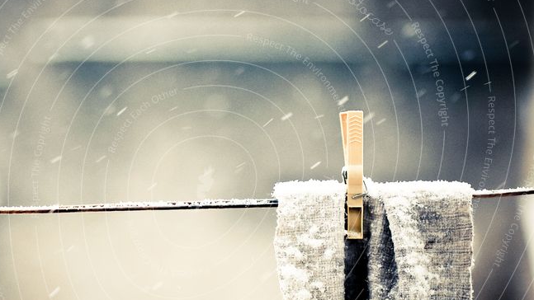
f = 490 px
<question>Distance, the grey cloth seen at (396, 292) to the wooden clothespin seen at (352, 170)? Give it in centimetres. A rough figure will do. Don't use digits.</question>
<answer>Eight centimetres.</answer>
<question>What depth does the camera see the grey cloth seen at (396, 292) at? Give it in centimetres. A rough figure will do. Don't use digits.</question>
<answer>Twenty-nine centimetres.</answer>
<question>Tell me the distance from the viewpoint to the wooden clothespin. Give it in centimetres. A rough figure will do. Don't use digits.</question>
<answer>Twenty-eight centimetres.</answer>
<question>Can you measure point (438, 274) to point (294, 267)? Give it in centimetres. A rough figure will do. Don't use digits.</question>
<answer>Nine centimetres.</answer>
<question>From point (328, 278), how far is point (387, 199)? Give it in centimetres. A rough figure will do. Don't use digits.</question>
<answer>Six centimetres.</answer>
